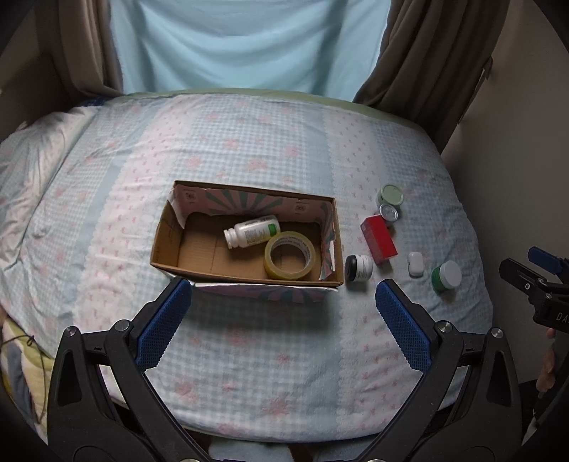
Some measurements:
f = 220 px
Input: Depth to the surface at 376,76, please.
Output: 27.4 in
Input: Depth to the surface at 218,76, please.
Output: 34.5 in
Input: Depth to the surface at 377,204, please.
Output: 21.2 in
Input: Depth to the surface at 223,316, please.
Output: 14.4 in
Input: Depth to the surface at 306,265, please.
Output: 16.2 in
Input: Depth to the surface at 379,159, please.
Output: 24.5 in
